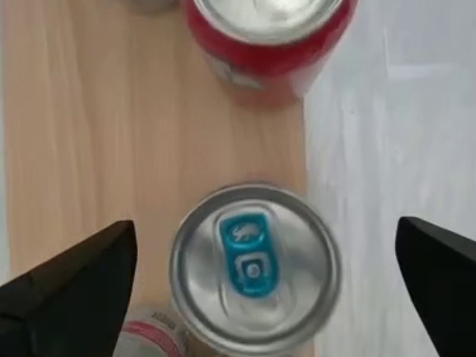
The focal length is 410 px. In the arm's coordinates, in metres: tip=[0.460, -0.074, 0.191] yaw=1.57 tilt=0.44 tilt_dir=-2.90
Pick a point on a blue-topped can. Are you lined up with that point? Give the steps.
Blue-topped can: at (255, 259)
Spot straight below the gripper: (268, 241)
Gap right in the picture ≈ -0.004 m
Gap up in the picture ≈ -0.006 m
Picture right, in the arm's axes = (cos(yaw), sin(yaw)) = (cos(1.57), sin(1.57)) = (0.001, 1.000)
Picture up, in the arm's axes = (-sin(yaw), cos(yaw)) = (-1.000, 0.001)
Move = gap right × picture right + gap up × picture up = -0.004 × (0.001, 1.000) + (-0.006) × (-1.000, 0.001) = (0.006, -0.004) m
Goal = tip + move = (0.460, -0.074) + (0.006, -0.004) = (0.466, -0.078) m
Length of the move = √(0.006² + (-0.004)²) = 0.007 m
Lined up (within 0.02 m)? 0.007 < 0.02, so yes
